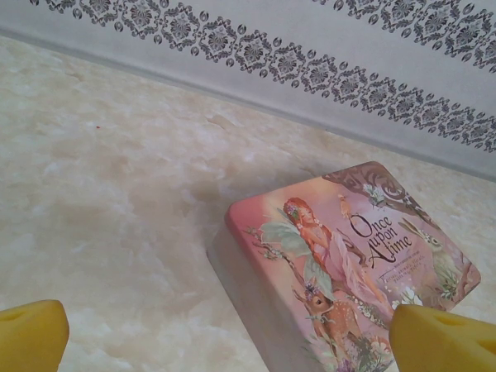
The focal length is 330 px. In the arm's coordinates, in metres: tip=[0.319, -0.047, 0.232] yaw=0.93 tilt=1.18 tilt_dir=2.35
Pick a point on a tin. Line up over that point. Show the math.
Tin: at (355, 264)
Where the gripper would land: below the picture
Error right in the picture ≈ 0.172 m
Error up in the picture ≈ 0.117 m
Picture right, in the arm's axes = (cos(yaw), sin(yaw)) = (cos(0.93), sin(0.93)) = (0.598, 0.802)
Picture up, in the arm's axes = (-sin(yaw), cos(yaw)) = (-0.802, 0.598)
Move = error right × picture right + error up × picture up = 0.172 × (0.598, 0.802) + 0.117 × (-0.802, 0.598) = (0.009, 0.208) m
Target = tip + move = (0.319, -0.047) + (0.009, 0.208) = (0.328, 0.161) m
Distance to move = √(0.009² + 0.208²) = 0.208 m
Lined up before the move (within 0.02 m)? 0.208 ≥ 0.02, so no
